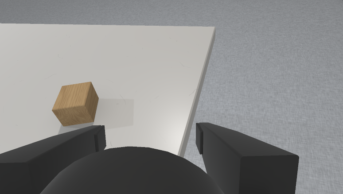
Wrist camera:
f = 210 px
Point (242, 41) — depth in cm? A rough figure will do.

185 cm

For this image, determine the depth of the block near (76, 104). (in cm) A rough figure will do.

26 cm

what depth is point (243, 6) at
(in cm) A rough figure will do.

240 cm

Identify whichever of point (312, 156) and point (259, 0) lies farther from the camera.

point (259, 0)

